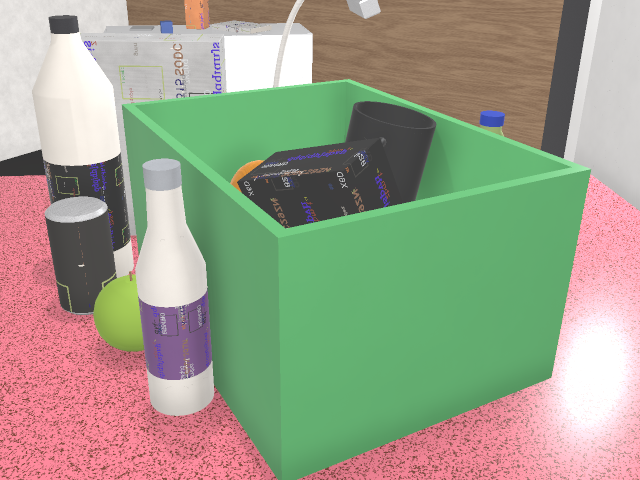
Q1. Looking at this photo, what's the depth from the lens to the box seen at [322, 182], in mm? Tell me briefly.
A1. Depth: 617 millimetres.

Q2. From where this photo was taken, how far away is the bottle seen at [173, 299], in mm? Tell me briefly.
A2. Estimated at 574 millimetres.

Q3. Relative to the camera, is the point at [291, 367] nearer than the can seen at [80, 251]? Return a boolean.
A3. true

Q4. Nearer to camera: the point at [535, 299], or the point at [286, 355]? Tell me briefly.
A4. The point at [286, 355] is closer to the camera.

